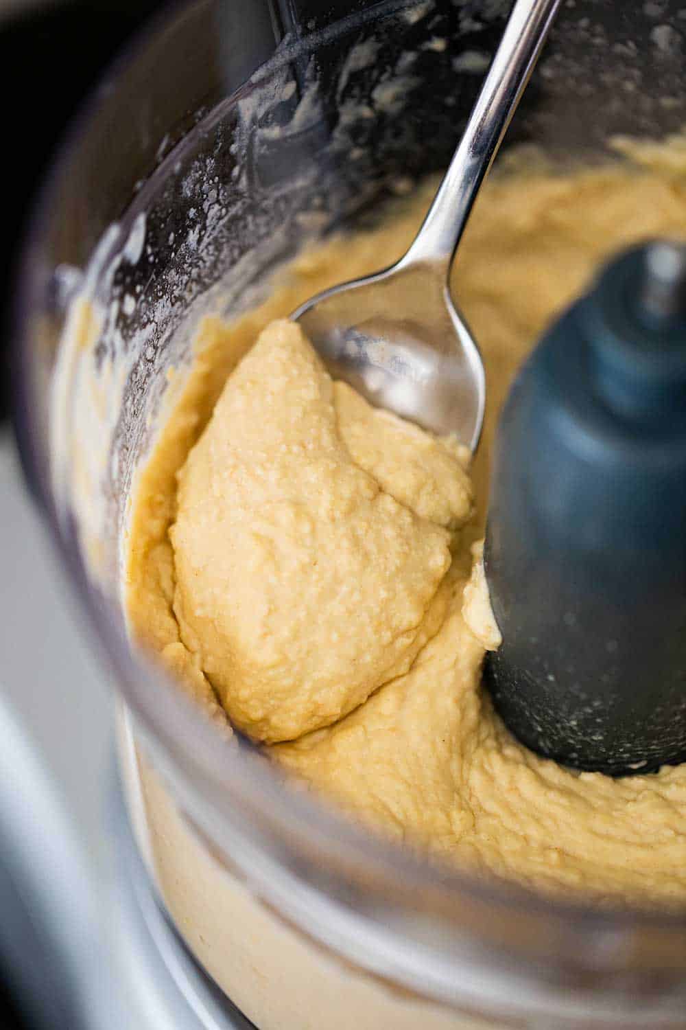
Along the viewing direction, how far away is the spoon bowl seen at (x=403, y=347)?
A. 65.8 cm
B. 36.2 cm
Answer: B
